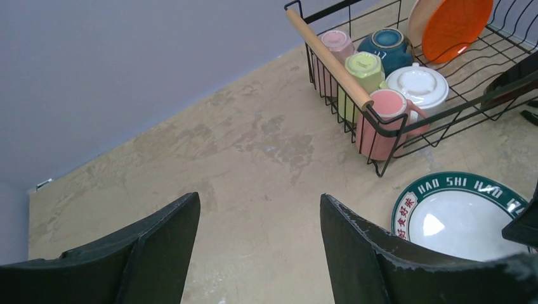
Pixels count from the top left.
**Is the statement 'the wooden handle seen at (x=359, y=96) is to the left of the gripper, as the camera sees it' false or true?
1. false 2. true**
1.

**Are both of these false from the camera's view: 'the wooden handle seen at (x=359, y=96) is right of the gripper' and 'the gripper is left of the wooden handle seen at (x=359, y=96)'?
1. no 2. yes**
1.

